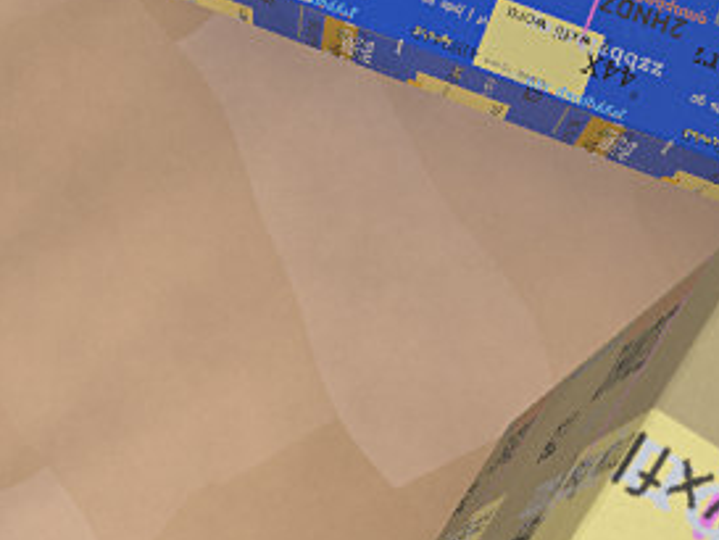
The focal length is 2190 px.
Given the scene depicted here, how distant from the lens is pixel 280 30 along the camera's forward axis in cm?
57.8

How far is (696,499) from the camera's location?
10.75 inches

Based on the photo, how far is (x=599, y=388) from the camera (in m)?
0.371

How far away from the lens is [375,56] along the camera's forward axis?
1.866 ft

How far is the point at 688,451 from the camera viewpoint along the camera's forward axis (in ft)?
0.899
